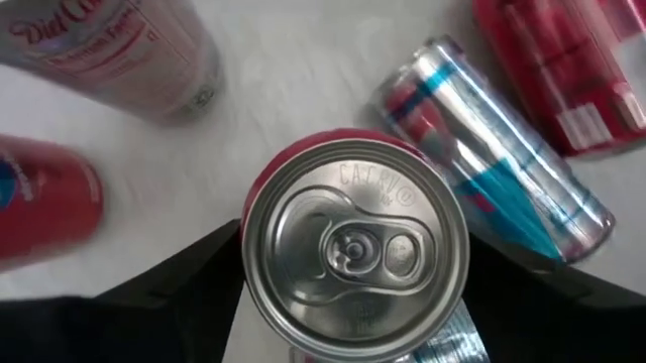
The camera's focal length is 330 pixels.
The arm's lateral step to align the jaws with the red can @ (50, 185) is 13.3 centimeters left.
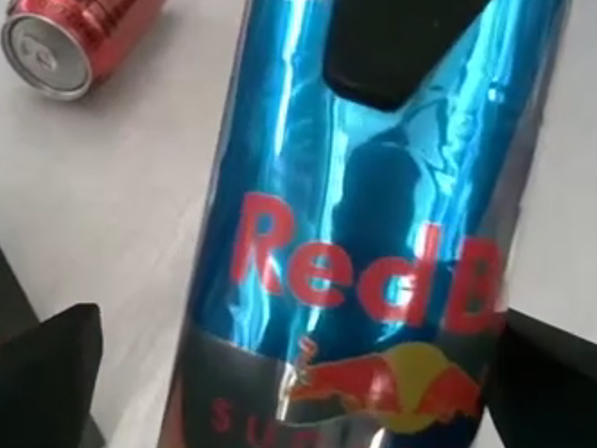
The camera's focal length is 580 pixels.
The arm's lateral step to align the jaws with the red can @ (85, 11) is 8.7 centimeters left.
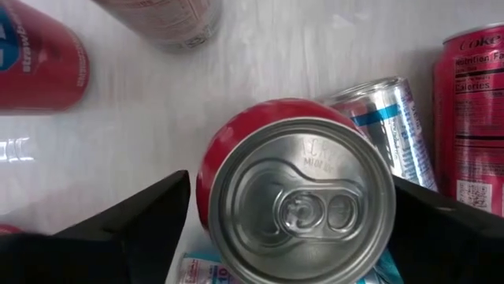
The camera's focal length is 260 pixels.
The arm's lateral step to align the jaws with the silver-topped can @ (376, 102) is 6.3 centimeters right.
